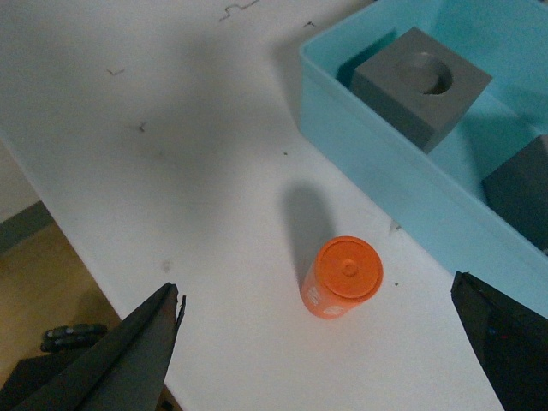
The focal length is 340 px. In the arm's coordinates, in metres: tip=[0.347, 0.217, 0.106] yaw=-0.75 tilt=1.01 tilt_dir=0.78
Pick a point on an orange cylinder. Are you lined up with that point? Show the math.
Orange cylinder: at (343, 278)
Going straight down, the gripper lands at: (264, 350)
Gap right in the image ≈ 0.046 m
Gap up in the image ≈ 0.037 m
Image right, in the arm's axes = (cos(yaw), sin(yaw)) = (cos(-0.75), sin(-0.75)) = (0.732, -0.682)
Image up, in the arm's axes = (-sin(yaw), cos(yaw)) = (0.682, 0.732)
Move = gap right × image right + gap up × image up = 0.046 × (0.732, -0.682) + 0.037 × (0.682, 0.732) = (0.059, -0.004) m
Goal = tip + move = (0.347, 0.217) + (0.059, -0.004) = (0.406, 0.213) m
Distance to move = √(0.059² + (-0.004)²) = 0.059 m
Lined up (within 0.02 m)? 0.059 ≥ 0.02, so no
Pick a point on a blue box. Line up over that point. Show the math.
Blue box: at (432, 193)
Going straight down, the gripper lands at: (264, 350)
Gap right in the image ≈ 0.116 m
Gap up in the image ≈ 0.103 m
Image right, in the arm's axes = (cos(yaw), sin(yaw)) = (cos(-0.75), sin(-0.75)) = (0.732, -0.682)
Image up, in the arm's axes = (-sin(yaw), cos(yaw)) = (0.682, 0.732)
Move = gap right × image right + gap up × image up = 0.116 × (0.732, -0.682) + 0.103 × (0.682, 0.732) = (0.155, -0.004) m
Goal = tip + move = (0.347, 0.217) + (0.155, -0.004) = (0.502, 0.213) m
Distance to move = √(0.155² + (-0.004)²) = 0.155 m
Lined up before the move (within 0.02 m)? 0.155 ≥ 0.02, so no
